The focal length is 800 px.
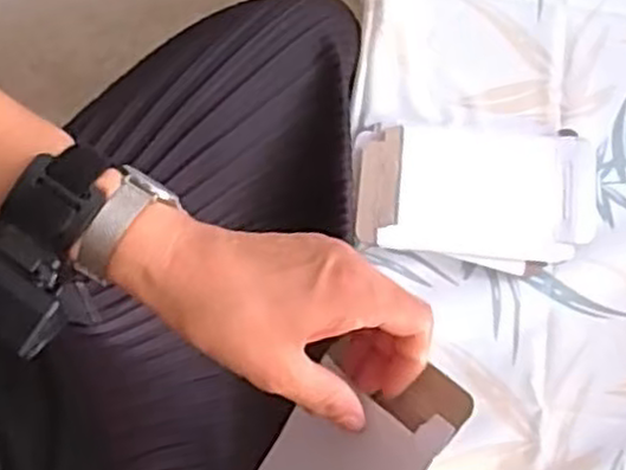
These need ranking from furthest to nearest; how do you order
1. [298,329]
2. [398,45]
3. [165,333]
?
1. [398,45]
2. [165,333]
3. [298,329]

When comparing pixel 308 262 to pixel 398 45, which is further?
pixel 398 45

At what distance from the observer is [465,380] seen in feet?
2.076

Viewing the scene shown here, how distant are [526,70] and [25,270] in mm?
481

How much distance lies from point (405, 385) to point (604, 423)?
29.2cm

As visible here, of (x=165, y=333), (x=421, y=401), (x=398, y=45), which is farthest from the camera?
(x=398, y=45)

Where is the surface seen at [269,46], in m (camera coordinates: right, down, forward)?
(-0.036, -0.153, 0.642)

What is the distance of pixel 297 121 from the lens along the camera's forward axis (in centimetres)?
63.1

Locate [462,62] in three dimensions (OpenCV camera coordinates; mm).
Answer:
(130, -150, 690)

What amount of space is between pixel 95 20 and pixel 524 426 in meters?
0.913

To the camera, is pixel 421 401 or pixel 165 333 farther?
pixel 165 333

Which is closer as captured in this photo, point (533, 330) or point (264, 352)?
point (264, 352)

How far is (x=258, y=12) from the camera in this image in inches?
26.22

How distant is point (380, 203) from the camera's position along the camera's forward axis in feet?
2.113

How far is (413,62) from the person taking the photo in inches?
26.94

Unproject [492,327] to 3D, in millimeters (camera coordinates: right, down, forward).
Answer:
(143, 73, 645)

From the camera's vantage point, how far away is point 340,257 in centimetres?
38.1

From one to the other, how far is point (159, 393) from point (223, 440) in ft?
0.256

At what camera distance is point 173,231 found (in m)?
0.364

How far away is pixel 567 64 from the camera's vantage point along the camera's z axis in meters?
0.694

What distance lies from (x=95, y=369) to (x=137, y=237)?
193 mm

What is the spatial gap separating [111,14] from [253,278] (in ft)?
3.218

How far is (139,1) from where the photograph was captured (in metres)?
1.232
